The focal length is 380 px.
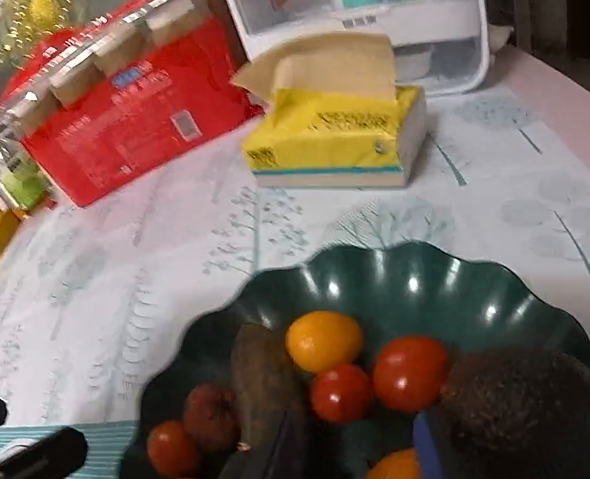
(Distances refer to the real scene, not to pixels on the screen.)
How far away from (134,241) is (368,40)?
0.276m

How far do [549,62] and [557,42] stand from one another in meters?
0.359

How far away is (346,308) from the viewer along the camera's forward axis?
199mm

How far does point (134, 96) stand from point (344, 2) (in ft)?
0.812

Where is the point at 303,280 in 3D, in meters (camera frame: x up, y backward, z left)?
(-0.023, -0.211, -0.005)

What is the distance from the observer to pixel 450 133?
31.4 centimetres

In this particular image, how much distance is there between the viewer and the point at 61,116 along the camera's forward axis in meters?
0.385

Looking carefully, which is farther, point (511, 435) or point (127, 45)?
point (127, 45)

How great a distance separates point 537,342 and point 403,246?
85mm

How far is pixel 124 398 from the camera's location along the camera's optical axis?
224 millimetres

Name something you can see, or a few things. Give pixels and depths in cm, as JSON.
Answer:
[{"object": "yellow tissue pack", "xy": [337, 139], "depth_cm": 26.7}, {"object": "dark banana", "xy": [265, 384], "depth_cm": 15.2}, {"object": "dark green scalloped bowl", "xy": [414, 279], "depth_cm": 18.8}, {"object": "dark avocado", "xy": [523, 412], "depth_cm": 9.0}]

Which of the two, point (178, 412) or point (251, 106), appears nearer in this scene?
point (178, 412)

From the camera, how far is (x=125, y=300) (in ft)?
0.976

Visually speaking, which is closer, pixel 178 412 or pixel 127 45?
pixel 178 412

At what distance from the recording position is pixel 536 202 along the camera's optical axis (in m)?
0.225

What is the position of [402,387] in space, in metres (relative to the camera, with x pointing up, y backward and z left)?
(-0.060, -0.141, -0.043)

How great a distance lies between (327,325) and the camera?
16.9 centimetres

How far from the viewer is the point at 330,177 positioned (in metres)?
0.294
